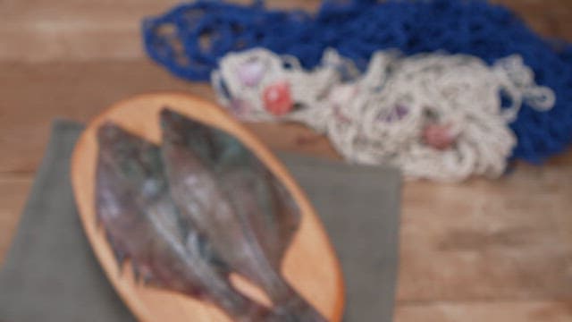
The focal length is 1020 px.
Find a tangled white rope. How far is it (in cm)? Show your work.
Pixel: (391, 107)
Opposite edges: (212, 80), (550, 107)
Span in the image = √((550 - 212)² + (107 - 80)²) = 339 px
Actual span ≈ 33.0 cm
Distance from the camera = focal length · actual span / span in the image = 1020 · 33.0 / 339 = 99.3 cm
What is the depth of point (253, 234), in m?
0.831
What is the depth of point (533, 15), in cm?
111.7
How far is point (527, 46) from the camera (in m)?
1.038
